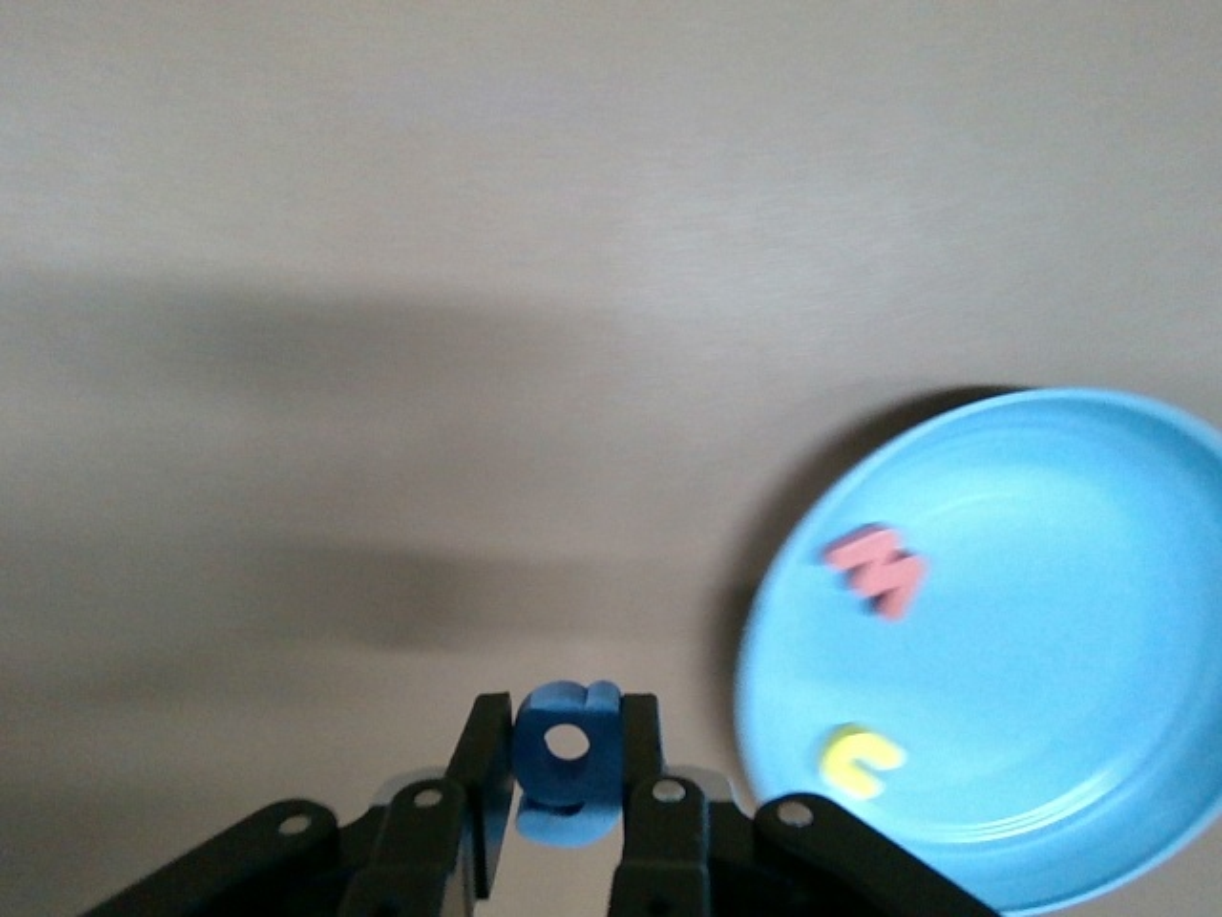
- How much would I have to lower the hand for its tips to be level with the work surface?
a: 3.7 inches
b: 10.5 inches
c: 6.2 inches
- a
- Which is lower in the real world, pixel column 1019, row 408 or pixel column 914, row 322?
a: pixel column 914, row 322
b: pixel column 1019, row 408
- a
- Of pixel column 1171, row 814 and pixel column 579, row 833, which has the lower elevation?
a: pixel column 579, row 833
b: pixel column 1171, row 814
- b
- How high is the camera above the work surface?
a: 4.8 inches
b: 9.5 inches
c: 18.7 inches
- b
